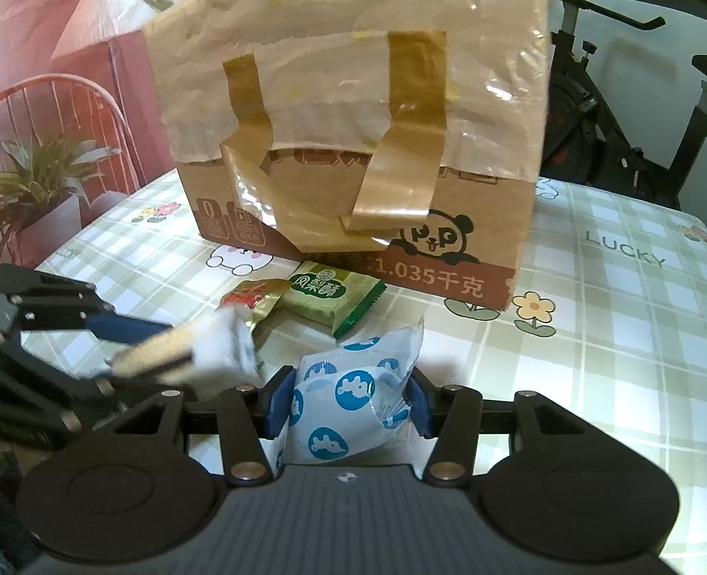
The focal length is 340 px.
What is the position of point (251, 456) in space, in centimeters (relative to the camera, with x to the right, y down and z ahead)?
(-2.1, 3.5, 6.1)

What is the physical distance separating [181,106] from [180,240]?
0.160 metres

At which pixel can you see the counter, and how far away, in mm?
(622,335), 170 mm

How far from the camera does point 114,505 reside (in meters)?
0.038

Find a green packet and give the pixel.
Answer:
(327,294)

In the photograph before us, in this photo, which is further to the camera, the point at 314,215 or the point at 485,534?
the point at 314,215

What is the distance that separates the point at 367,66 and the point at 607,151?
44.61 inches

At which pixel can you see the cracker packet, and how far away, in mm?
[182,349], 153 mm

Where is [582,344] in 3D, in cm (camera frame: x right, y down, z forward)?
(14.2, 3.5, 17.2)

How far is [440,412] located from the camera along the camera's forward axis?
0.296ft

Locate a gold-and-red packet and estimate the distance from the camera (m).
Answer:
(255, 299), 0.211 m

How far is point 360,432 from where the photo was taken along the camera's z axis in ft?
0.340

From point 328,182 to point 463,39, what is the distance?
4.59 inches

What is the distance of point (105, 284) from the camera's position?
0.288 metres

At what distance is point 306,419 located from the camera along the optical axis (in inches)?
4.22

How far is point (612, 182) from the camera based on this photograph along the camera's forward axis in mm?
847

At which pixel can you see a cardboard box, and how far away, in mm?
[364,140], 169 mm

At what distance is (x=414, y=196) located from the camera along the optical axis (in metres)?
0.128

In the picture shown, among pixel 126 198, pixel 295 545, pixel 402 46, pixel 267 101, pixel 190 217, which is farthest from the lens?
pixel 126 198

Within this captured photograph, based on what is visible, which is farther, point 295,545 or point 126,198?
point 126,198

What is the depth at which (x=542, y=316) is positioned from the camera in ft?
0.640

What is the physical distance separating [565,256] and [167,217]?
44.4cm
